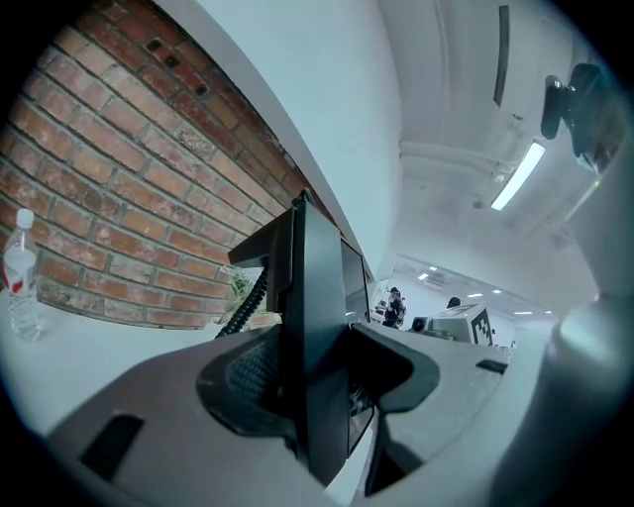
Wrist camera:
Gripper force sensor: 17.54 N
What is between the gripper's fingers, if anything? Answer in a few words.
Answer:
A black, slab-like device
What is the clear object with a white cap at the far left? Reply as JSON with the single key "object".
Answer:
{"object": "bottle"}
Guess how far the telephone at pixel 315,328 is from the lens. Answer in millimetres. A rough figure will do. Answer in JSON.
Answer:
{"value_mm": 73}
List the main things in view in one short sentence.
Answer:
In view are a brick wall, a plastic bottle, a black device with a coiled cord, the gripper's fingers and a ceiling light.
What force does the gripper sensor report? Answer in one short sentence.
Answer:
The gripper force sensor reports 17.54 N.
